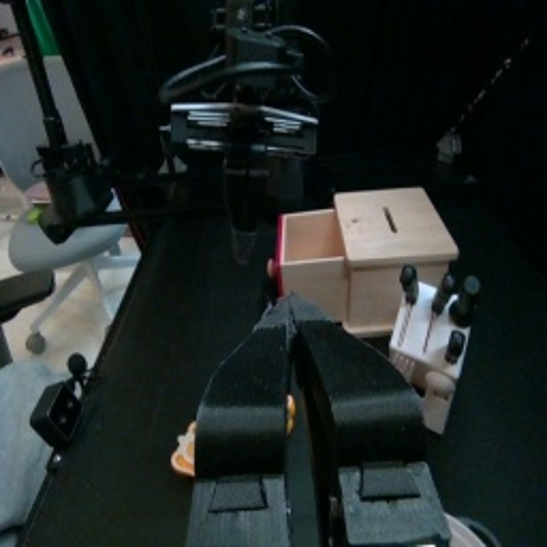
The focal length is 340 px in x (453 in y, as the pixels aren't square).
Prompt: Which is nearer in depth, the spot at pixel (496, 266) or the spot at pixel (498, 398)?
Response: the spot at pixel (498, 398)

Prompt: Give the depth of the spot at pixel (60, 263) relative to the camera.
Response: 1329 millimeters

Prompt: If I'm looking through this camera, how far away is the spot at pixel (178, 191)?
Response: 903 millimeters

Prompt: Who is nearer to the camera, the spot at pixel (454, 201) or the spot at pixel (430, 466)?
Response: the spot at pixel (430, 466)

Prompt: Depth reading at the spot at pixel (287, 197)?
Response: 751 millimeters

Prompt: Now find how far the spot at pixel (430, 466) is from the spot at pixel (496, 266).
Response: 670 millimeters

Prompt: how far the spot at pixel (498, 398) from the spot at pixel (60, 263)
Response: 1463 millimeters

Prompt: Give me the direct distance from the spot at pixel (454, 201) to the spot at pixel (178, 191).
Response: 698 millimeters

